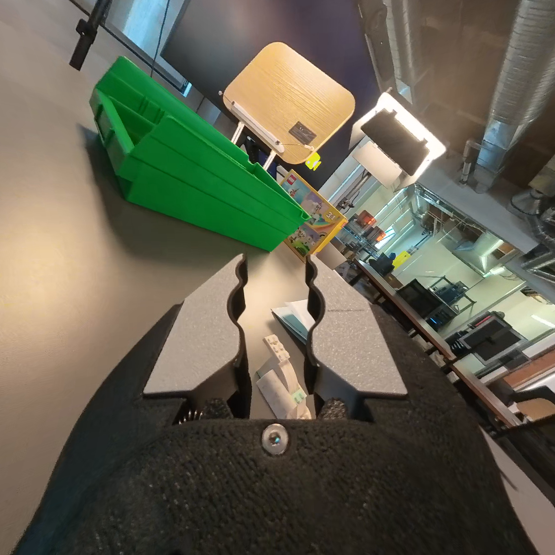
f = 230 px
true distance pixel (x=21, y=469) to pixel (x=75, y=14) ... 2962 millimetres.
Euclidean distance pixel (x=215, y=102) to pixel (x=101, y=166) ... 1444 millimetres.
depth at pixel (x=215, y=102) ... 1382 millimetres.
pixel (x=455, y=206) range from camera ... 4372 millimetres.
